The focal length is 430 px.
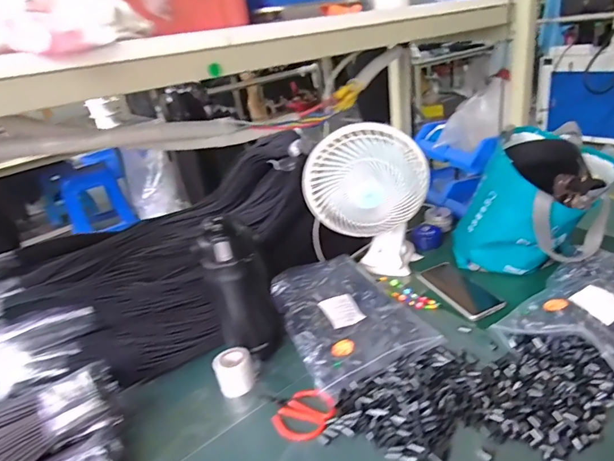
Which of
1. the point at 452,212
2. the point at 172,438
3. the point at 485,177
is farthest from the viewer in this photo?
the point at 452,212

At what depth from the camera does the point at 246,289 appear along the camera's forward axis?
26.59 inches

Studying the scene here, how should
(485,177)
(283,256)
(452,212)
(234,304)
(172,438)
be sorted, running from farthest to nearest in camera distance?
(452,212) > (283,256) > (485,177) > (234,304) > (172,438)

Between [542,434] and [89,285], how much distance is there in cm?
68.7

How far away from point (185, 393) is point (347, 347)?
0.823ft

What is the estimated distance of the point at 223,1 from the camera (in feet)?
1.77

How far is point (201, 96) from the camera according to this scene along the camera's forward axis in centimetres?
229.6

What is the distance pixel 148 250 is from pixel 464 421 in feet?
1.94

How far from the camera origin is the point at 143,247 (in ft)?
2.66

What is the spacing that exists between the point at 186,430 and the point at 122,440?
0.08 metres

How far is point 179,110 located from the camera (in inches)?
88.61

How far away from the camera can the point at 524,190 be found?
2.237 ft

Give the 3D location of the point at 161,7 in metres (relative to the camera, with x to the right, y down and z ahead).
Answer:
(-0.155, -0.239, 0.481)

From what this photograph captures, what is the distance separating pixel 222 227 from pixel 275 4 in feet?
1.05

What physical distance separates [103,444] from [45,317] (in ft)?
0.82

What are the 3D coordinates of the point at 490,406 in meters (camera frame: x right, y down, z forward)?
(0.235, 0.225, 0.539)

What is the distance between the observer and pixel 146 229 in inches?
33.00

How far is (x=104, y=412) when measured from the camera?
0.58 metres

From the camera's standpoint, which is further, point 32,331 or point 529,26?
point 529,26

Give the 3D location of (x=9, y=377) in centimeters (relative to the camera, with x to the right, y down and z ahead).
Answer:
(-45.7, 22.6, 71.2)

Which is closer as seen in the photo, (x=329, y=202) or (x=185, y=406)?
(x=185, y=406)

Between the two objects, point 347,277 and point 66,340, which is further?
point 347,277

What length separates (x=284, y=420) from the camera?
58.7cm
